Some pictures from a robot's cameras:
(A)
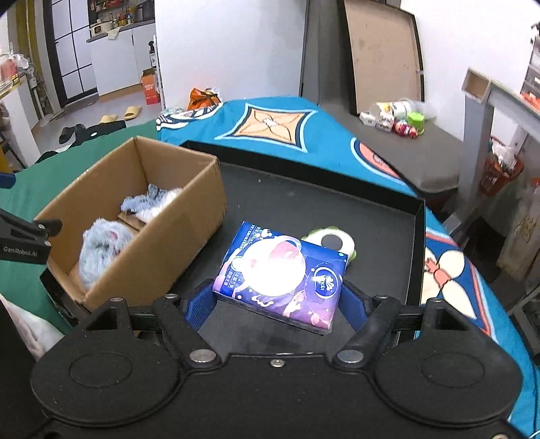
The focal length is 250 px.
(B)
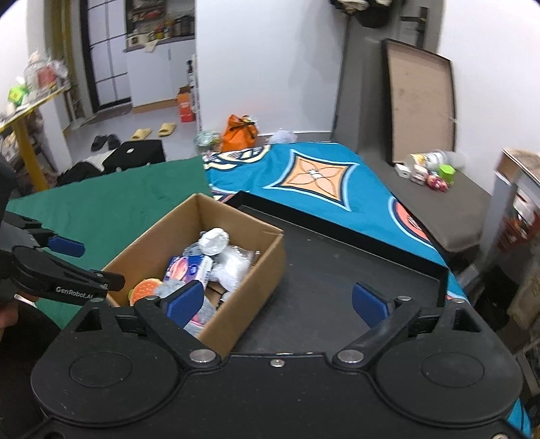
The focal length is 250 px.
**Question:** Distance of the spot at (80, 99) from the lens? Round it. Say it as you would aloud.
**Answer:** Two hundred twelve centimetres

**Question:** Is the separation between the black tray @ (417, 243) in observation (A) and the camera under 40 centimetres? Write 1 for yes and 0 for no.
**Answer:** 1

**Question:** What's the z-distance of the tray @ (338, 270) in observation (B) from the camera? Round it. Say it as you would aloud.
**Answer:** Thirty-eight centimetres

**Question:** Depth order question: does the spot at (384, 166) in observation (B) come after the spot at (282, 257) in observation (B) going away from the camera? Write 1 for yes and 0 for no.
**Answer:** 1

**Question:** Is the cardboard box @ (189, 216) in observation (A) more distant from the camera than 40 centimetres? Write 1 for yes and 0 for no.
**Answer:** 0

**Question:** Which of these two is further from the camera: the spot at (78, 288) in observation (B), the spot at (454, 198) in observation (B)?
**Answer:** The spot at (454, 198) in observation (B)

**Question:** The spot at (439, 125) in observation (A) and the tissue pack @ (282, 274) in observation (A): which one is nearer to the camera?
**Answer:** The tissue pack @ (282, 274) in observation (A)

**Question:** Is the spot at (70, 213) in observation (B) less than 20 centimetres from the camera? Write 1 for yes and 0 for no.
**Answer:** 0

